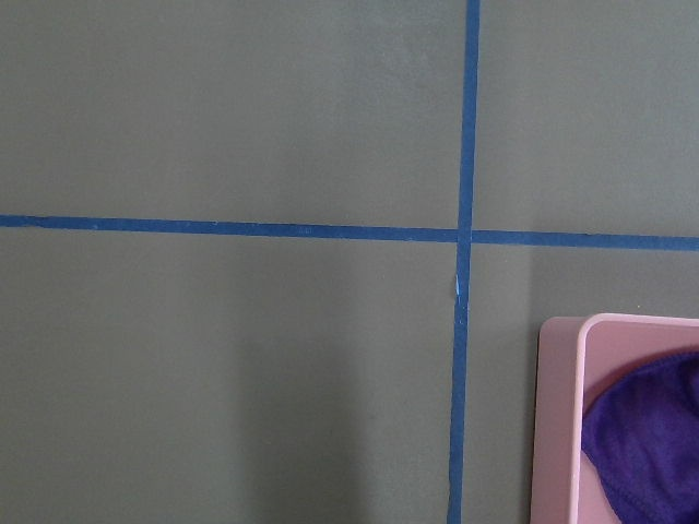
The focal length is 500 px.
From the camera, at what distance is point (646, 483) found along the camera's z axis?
0.351 metres

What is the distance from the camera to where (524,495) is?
1.224ft

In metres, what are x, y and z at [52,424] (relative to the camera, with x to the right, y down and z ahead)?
(-0.236, 0.130, 0.399)

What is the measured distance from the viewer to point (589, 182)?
0.377m

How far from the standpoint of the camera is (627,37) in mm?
378

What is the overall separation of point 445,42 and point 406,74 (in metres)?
0.038

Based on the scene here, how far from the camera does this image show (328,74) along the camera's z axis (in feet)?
1.290

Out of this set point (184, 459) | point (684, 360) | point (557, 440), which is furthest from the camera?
point (184, 459)

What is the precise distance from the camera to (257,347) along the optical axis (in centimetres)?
39.0

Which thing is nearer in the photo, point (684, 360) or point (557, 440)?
point (557, 440)

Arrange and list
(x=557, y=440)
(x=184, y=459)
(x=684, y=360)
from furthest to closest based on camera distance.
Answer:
(x=184, y=459)
(x=684, y=360)
(x=557, y=440)

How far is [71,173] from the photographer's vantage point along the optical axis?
40.5 cm

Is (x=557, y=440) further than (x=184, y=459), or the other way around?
(x=184, y=459)

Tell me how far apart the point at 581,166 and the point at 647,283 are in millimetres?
99

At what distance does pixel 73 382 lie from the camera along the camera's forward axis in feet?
1.309

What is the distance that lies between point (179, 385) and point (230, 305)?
7.5 centimetres

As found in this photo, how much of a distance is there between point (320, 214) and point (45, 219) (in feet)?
0.731

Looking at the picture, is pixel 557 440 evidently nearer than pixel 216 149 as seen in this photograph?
Yes

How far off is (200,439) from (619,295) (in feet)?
1.099

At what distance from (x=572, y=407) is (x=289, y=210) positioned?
0.777 feet

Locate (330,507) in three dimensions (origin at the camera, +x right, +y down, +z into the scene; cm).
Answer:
(-1.5, 18.7, 38.2)

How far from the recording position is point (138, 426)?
39.4 centimetres

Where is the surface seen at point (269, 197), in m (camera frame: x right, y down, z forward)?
(-0.064, -0.049, 0.393)
